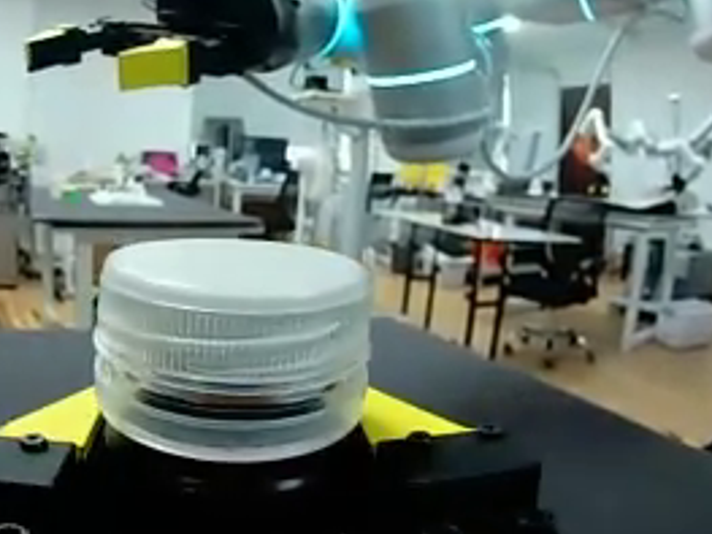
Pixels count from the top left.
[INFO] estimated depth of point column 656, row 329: 11.5 feet
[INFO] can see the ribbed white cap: 1
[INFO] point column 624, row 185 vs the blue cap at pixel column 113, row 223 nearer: Can't see any blue cap
